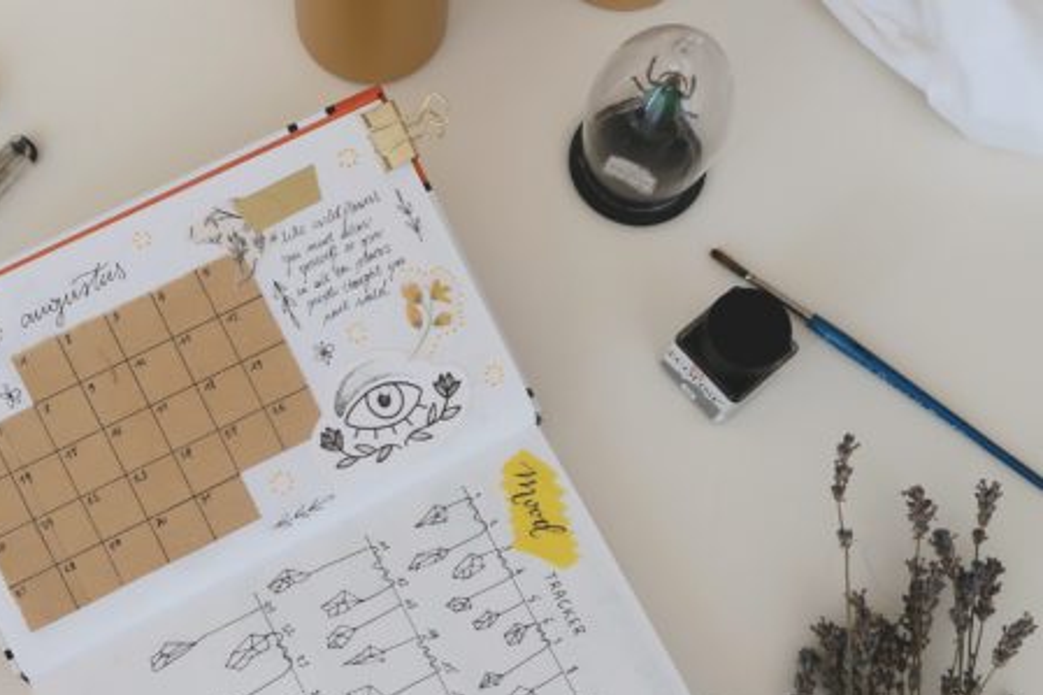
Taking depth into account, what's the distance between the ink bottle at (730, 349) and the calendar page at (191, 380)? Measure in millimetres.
210 mm

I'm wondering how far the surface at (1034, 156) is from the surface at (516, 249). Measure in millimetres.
222 mm

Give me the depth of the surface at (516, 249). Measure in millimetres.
798 mm

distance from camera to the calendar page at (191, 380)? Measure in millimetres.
756 mm

